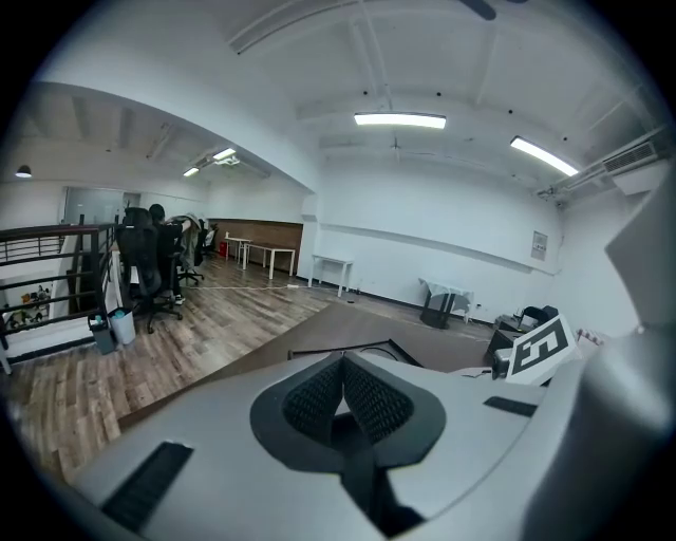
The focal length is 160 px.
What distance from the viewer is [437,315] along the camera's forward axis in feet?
10.293

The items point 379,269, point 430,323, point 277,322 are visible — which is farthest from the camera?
point 379,269

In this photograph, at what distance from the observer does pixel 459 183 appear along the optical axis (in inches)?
107.87

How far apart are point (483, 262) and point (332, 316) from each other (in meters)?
3.862

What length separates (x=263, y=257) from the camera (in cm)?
498.8

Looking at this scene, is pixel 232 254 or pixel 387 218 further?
pixel 232 254

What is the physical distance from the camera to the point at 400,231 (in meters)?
3.389

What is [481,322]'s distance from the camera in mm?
2992

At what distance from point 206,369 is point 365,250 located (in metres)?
3.568

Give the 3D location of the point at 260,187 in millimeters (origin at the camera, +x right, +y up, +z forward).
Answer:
(-2684, 2825, 4624)

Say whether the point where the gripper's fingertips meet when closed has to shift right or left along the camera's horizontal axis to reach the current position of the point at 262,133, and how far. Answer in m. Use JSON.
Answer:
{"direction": "left", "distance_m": 1.265}

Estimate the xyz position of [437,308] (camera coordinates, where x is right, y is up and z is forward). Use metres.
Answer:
(2.208, -0.819, 3.278)

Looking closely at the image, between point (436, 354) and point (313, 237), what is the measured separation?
393.5 centimetres

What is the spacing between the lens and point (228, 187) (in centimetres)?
512.8

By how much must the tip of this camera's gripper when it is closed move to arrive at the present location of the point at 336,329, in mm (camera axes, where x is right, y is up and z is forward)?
(-28, -193, 556)

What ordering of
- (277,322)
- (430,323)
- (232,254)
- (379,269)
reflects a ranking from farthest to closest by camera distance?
(232,254) → (379,269) → (430,323) → (277,322)

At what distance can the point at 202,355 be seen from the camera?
1.136 meters

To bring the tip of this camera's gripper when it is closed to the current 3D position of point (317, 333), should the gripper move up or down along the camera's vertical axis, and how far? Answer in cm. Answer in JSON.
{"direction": "down", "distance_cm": 19.2}

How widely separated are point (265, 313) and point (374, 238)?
279.2cm

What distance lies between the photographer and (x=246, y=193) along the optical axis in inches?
191.24

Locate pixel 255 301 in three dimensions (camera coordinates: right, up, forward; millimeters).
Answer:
(-1471, -506, 2518)

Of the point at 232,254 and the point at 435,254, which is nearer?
the point at 435,254

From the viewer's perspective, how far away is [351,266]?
399.4 centimetres

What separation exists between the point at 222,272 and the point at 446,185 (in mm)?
5802

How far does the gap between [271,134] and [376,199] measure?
98.27 inches

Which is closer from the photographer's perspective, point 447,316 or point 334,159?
point 447,316

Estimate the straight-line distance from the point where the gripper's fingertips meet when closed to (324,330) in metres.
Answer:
0.571
